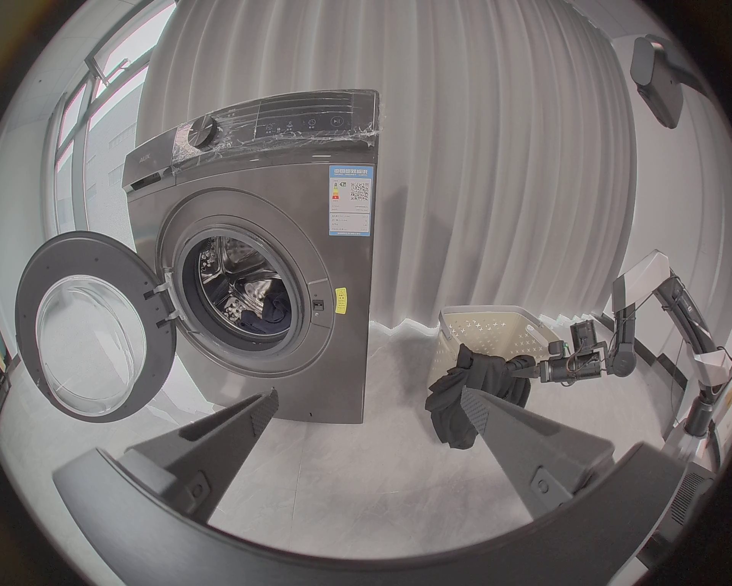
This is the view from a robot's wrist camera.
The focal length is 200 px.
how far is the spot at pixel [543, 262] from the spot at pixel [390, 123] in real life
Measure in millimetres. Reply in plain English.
Close to 1124 mm.
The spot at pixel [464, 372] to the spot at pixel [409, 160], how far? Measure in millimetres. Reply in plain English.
Looks like 771 mm.
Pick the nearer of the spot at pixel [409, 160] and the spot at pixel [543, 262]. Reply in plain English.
The spot at pixel [409, 160] is closer.
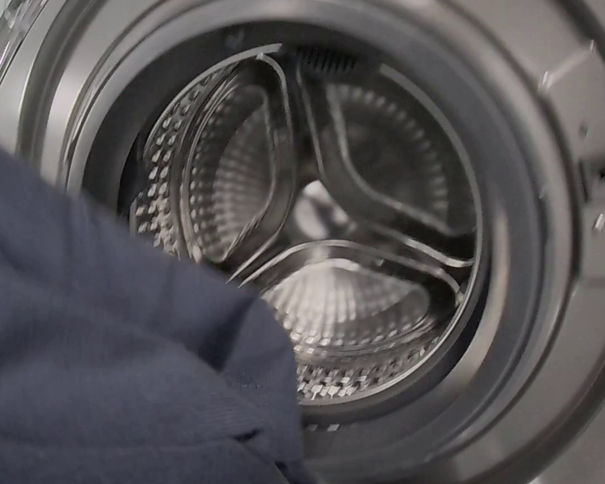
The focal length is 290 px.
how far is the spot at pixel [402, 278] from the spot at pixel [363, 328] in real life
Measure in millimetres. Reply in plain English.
Close to 98 mm.
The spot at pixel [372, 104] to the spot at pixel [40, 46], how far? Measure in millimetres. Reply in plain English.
Looks like 383 mm.
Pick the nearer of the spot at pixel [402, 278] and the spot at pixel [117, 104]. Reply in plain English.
The spot at pixel [117, 104] is closer.
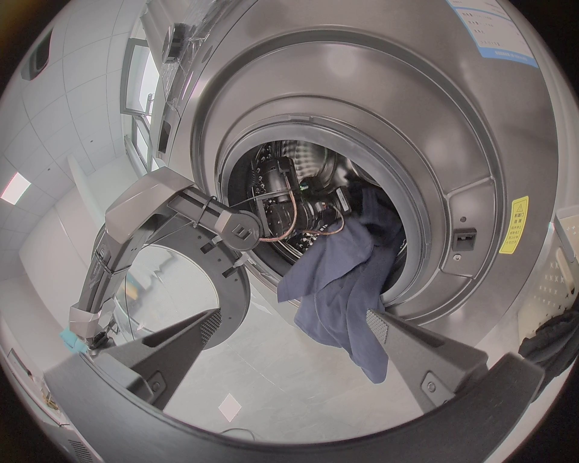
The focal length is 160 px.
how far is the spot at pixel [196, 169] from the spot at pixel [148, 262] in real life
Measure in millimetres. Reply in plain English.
Close to 215 mm.
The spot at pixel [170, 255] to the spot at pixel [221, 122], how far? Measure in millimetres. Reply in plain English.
Looks like 281 mm.
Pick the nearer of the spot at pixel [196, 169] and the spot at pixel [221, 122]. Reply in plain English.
The spot at pixel [221, 122] is closer.
